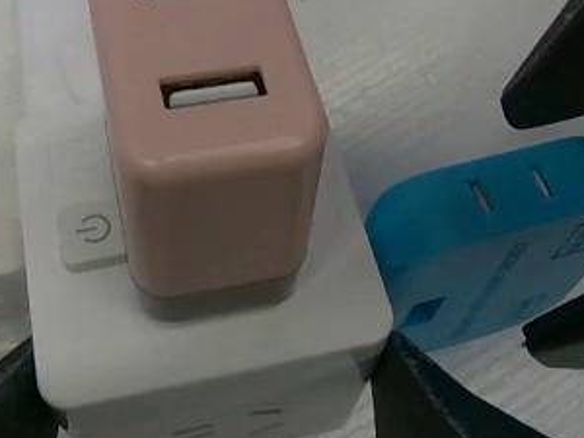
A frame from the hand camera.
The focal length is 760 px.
From point [193, 76], how far is point [32, 10]? Report lengths in centimetres. A rough figure will do. Return JSON.
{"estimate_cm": 11}

what depth is point [32, 10] at
Report lengths in centimetres. A rough figure will do. Return JSON.
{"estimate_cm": 18}

Estimate the camera's range to point [78, 197]. Report lengths in centimetres. A rough figure will do. Return JSON.
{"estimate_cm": 13}

depth of point [522, 207]
Report lengths in centimetres. A rough figure will do. Return JSON.
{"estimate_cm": 14}

Which of these is closer to the viewer: point [351, 30] or point [376, 359]? Return JSON.
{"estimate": "point [376, 359]"}

Camera distance of point [193, 76]? Report lengths in centimetres. A rough figure will do. Return JSON.
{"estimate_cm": 9}

What's the camera's distance to point [230, 355]? Report lengths in centimetres. A rough figure will do. Return JSON.
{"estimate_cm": 12}

